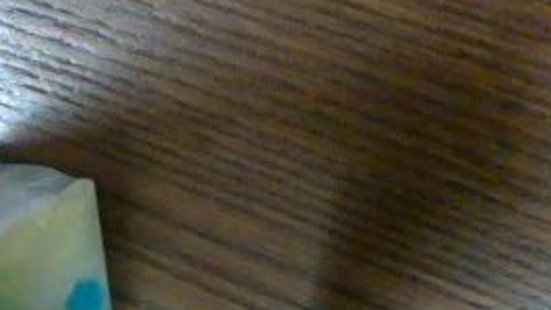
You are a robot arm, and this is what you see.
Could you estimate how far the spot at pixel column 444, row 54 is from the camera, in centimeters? It's 7.3 centimeters away.
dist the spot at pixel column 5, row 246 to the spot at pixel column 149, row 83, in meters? They're about 0.027 meters apart.
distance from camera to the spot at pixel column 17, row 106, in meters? I'd estimate 0.092 meters.
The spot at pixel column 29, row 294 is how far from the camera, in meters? The depth is 0.081 meters.
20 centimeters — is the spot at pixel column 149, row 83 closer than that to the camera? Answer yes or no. Yes.
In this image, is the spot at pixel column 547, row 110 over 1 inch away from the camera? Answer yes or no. Yes.
